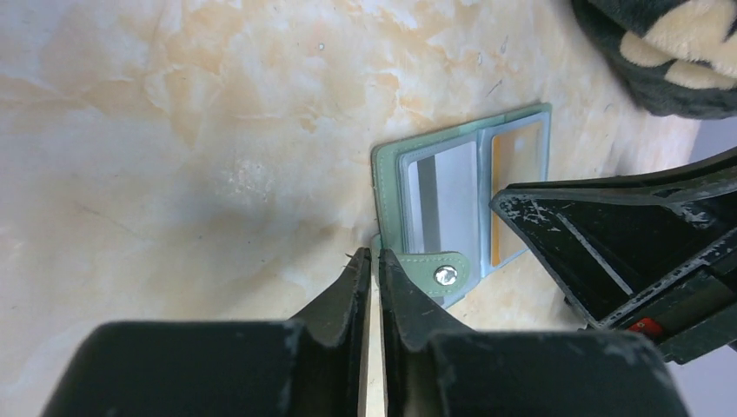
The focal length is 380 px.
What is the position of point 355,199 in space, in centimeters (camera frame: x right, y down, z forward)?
(-0.9, -0.4, 16.6)

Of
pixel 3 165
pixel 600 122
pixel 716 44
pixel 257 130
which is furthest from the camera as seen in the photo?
pixel 600 122

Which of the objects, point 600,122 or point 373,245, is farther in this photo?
point 600,122

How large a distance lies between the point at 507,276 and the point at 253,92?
0.224 m

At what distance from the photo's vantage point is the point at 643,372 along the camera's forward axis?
1.20 inches

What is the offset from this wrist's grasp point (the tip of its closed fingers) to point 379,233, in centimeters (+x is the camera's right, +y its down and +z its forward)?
(0.2, -0.7, 3.1)

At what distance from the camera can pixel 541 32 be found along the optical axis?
9.49 inches

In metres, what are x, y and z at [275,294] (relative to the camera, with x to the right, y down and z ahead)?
(-0.040, 0.034, 0.149)

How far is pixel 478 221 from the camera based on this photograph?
21.9 cm

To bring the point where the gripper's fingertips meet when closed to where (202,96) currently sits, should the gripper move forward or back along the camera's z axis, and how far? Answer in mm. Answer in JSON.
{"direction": "back", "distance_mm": 32}

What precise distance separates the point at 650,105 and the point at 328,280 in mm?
377

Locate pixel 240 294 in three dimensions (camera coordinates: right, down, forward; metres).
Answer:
(-0.050, 0.032, 0.139)

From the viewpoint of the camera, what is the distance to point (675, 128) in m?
0.529

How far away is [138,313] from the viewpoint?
11.7 cm

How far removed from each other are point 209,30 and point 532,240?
6.66 inches

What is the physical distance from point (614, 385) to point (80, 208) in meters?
0.125

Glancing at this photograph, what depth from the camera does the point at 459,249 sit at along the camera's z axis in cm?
21.2

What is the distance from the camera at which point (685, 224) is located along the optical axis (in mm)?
148

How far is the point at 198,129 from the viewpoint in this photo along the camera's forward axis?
0.389 feet

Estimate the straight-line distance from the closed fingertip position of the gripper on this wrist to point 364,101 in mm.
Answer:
66

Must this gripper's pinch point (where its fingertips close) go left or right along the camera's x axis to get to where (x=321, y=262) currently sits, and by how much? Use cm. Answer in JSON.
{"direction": "left", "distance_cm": 2.3}

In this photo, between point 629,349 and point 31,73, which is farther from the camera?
point 31,73

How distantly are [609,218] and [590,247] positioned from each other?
15mm

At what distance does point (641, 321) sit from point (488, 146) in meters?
0.110

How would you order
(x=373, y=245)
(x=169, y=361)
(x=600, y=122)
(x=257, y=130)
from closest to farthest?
1. (x=169, y=361)
2. (x=257, y=130)
3. (x=373, y=245)
4. (x=600, y=122)

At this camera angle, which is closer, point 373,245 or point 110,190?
point 110,190

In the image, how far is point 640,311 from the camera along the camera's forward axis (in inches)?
6.07
